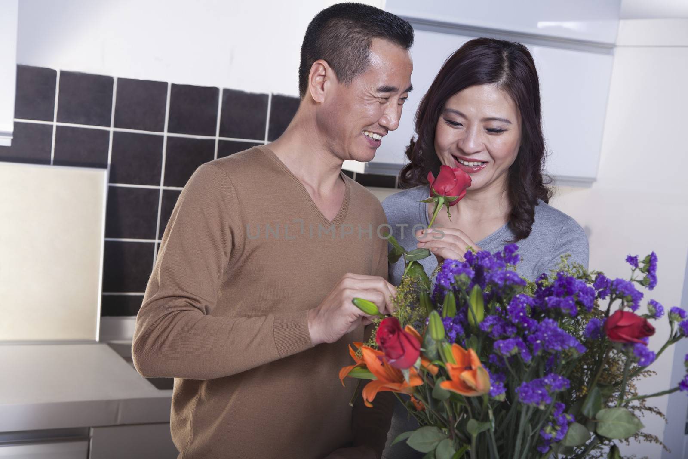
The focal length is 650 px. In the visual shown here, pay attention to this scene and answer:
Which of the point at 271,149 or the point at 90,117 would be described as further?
the point at 90,117

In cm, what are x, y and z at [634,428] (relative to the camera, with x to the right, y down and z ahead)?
(25, 17, 55)

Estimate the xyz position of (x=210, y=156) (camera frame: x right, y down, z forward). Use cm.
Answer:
(-43, -23, 206)

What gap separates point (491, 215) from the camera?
1.33 m

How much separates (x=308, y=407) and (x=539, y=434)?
50cm

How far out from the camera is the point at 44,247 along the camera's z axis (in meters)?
1.86

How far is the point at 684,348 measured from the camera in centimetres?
182

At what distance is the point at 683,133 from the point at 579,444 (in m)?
1.56

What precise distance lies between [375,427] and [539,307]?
60 cm

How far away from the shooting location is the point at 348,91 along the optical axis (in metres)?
1.04

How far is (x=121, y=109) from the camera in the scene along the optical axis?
6.39 feet

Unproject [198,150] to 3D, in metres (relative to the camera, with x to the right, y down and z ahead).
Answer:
(-0.46, -0.25, 2.04)

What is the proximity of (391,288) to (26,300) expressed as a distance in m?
1.43

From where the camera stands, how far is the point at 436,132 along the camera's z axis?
1.30 metres

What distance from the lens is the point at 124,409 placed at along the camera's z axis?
1534 mm

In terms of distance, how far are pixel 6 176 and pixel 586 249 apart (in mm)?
1537

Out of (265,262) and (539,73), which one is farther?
(539,73)

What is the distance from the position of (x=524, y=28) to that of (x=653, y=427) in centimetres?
121

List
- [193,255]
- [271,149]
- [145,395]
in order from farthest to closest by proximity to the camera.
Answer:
[145,395] > [271,149] > [193,255]

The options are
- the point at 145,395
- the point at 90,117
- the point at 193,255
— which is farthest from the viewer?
the point at 90,117

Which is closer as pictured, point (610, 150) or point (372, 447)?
point (372, 447)

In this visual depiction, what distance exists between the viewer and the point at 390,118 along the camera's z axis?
3.43 ft

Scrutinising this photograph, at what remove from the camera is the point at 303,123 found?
1082 mm
